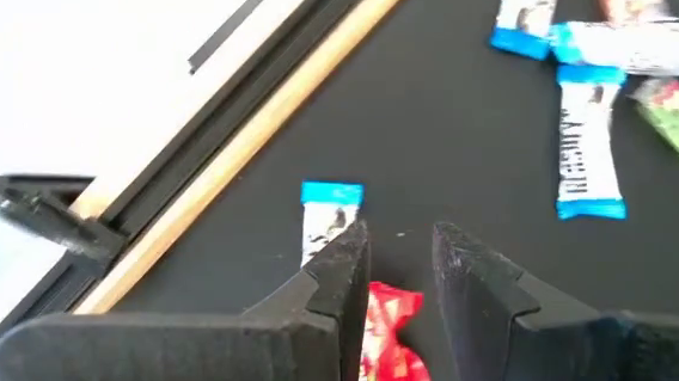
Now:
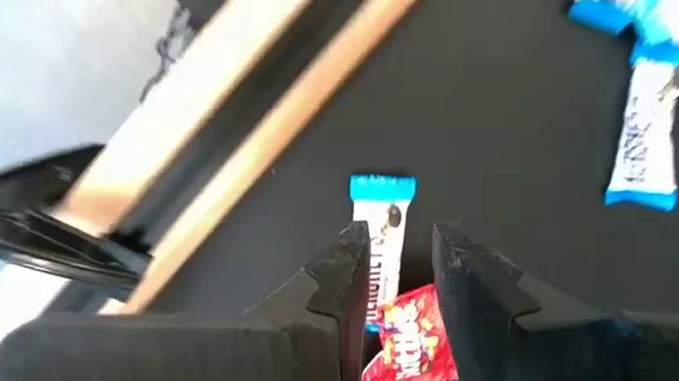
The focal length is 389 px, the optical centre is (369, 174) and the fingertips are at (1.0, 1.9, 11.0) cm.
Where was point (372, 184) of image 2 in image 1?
[322, 189]
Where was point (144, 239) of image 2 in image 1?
[124, 226]
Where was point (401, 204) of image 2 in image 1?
[347, 208]
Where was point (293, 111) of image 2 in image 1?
[258, 129]
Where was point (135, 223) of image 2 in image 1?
[119, 212]
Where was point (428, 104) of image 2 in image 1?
[376, 120]
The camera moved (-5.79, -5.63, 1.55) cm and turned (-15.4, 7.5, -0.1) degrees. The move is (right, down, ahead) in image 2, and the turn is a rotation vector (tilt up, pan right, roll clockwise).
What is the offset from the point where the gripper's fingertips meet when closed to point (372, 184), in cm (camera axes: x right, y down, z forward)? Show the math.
Match in image 1: (322, 189)
Lens distortion: small
With the camera's turn undone = (322, 189) rotated by (15.4, -7.5, 0.1) degrees = (267, 82)
Shift in x = 267 - 372 = -105 px
Pixels from centre = 267 - 369 = -102 px
Depth = (focal length * move right - pixels from centre * move ahead) / shift = (389 * (-5.79) - (-102) * 1.55) / (-105) = (-2252.31 - (-158.1)) / (-105) = -2094.21 / (-105) = 19.9 cm
Right of the camera = (x - centre x) * depth / focal length = (372 - 369) * 19.9 / 389 = 0.2 cm
Down from the camera = (y - centre y) * depth / focal length = (184 - 174) * 19.9 / 389 = 0.5 cm
Offset = (right, down, depth) - fingertips = (0.2, 0.5, 19.9) - (1.0, 1.9, 11.0) = (-0.8, -1.4, 8.9) cm
Is that point where the fingertips would close? no
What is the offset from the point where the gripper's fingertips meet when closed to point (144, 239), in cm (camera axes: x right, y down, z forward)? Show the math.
Match in image 1: (124, 226)
Lens distortion: small
With the camera's turn undone = (124, 226) rotated by (15.4, -7.5, 0.1) degrees = (46, 120)
Shift in y = 120 - 239 = -119 px
Pixels from centre = 120 - 174 = -54 px
Depth = (focal length * move down - pixels from centre * move ahead) / shift = (389 * (-5.63) - (-54) * 1.55) / (-119) = (-2190.07 - (-83.7)) / (-119) = -2106.37 / (-119) = 17.7 cm
Right of the camera ~ -10.4 cm
Down from the camera ~ 3.0 cm
Offset = (right, down, depth) - fingertips = (-10.4, 3.0, 17.7) - (1.0, 1.9, 11.0) = (-11.4, 1.1, 6.7) cm
Is that point where the fingertips would close? no
